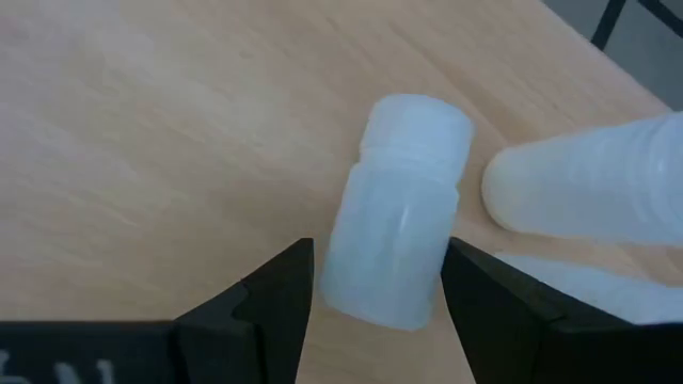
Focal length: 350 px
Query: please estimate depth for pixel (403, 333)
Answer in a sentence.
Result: The image puts pixel (403, 333) at a depth of 0.121 m.
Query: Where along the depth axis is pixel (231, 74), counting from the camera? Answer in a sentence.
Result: From where the picture was taken, pixel (231, 74) is about 0.107 m away.
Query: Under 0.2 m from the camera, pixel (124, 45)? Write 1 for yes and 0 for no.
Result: 1
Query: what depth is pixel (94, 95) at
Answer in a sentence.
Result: Pixel (94, 95) appears at a camera distance of 0.098 m.
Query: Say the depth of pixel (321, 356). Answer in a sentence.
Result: The image puts pixel (321, 356) at a depth of 0.114 m.
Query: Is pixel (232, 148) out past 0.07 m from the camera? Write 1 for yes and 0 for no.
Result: 1
